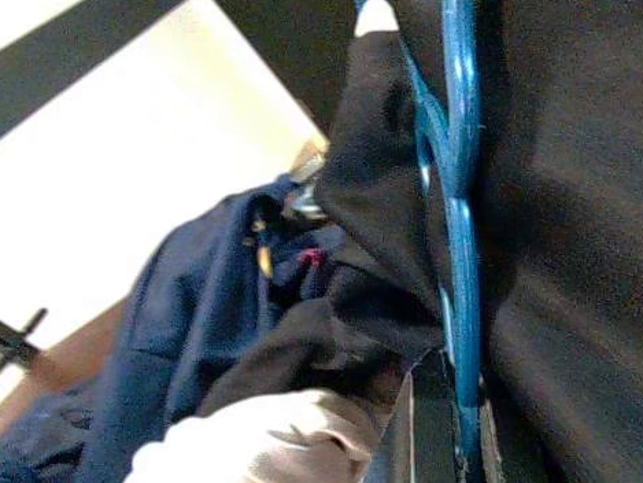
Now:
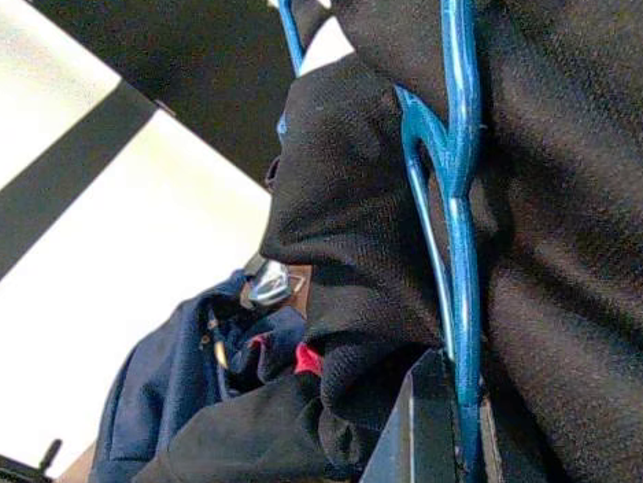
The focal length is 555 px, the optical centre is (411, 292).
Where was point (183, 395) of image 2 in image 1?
[219, 296]
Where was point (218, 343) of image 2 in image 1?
[263, 249]
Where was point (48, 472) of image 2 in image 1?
[30, 339]
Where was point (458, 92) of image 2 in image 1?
moved
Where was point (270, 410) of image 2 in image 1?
[349, 340]
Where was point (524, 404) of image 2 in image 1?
on the gripper
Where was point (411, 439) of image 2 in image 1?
on the gripper
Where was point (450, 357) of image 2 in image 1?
on the gripper
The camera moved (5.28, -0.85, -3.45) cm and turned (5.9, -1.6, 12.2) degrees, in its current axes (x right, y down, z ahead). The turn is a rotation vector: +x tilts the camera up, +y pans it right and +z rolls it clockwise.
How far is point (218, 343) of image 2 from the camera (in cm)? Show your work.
Same point in image 1: (263, 249)
Lens distortion: small
Corrected for the turn = (263, 249) rotated by (-5.9, 1.6, -12.2) degrees = (280, 336)
Parallax in x = 280 − 218 = 62 px
Pixels from centre = 280 − 411 = -131 px
Depth = (focal length × move right − pixels from centre × move ahead) / parallax = (555 × 5.28 − (-131) × (-3.45)) / 62 = (2930.4 − 451.95) / 62 = 2478.45 / 62 = 40.0 cm
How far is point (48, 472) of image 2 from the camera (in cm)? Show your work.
Same point in image 1: (30, 339)
Lens distortion: small
Corrected for the turn = (30, 339) rotated by (-5.9, 1.6, -12.2) degrees = (69, 474)
Parallax in x = 69 − 48 = 21 px
Pixels from centre = 69 − 411 = -342 px
Depth = (focal length × move right − pixels from centre × move ahead) / parallax = (555 × 5.28 − (-342) × (-3.45)) / 21 = (2930.4 − 1179.9) / 21 = 1750.5 / 21 = 83.4 cm
